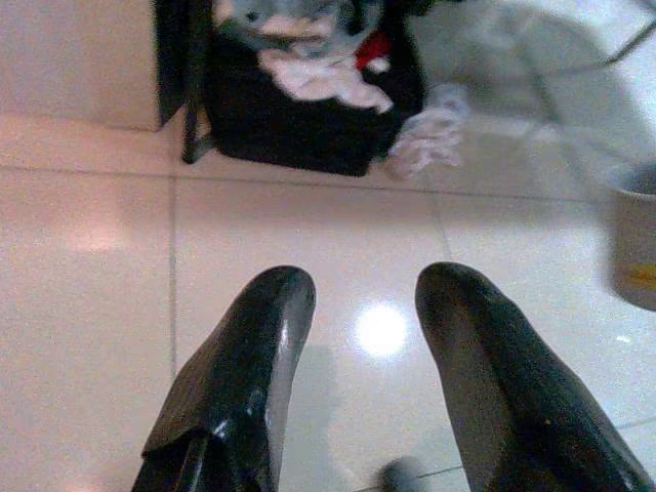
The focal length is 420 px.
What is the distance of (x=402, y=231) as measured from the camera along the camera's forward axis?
89.9 cm

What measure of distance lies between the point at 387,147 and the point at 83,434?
0.776 metres

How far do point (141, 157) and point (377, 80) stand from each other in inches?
18.83

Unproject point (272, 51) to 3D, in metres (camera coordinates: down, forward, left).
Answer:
(-0.314, 0.673, 0.096)

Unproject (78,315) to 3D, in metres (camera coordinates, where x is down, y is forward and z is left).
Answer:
(0.106, 0.631, 0.385)

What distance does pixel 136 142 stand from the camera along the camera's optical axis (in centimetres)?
80.2

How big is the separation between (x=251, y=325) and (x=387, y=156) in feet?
3.095

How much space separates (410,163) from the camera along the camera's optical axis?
96.8cm

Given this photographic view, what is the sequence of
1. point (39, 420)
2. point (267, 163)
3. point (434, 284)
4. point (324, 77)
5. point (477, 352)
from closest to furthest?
point (477, 352), point (434, 284), point (39, 420), point (324, 77), point (267, 163)

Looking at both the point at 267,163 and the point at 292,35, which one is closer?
the point at 292,35

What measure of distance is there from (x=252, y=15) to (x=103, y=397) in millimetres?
610

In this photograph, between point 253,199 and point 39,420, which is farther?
point 253,199

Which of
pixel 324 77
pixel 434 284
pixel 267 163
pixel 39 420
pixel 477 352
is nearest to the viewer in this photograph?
pixel 477 352

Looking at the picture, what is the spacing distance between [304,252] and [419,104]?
0.383m

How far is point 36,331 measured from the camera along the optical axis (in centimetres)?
60.5

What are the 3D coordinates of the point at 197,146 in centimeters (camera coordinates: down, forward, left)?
(-19.3, 80.6, 26.0)

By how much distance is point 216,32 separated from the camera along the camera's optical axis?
0.658m

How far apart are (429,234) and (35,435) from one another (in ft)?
2.504

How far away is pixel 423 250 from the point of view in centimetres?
89.4

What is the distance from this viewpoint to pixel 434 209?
37.55 inches

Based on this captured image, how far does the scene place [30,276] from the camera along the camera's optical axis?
24.95 inches

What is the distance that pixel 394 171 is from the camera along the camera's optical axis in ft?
3.162

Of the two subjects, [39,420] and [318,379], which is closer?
[39,420]
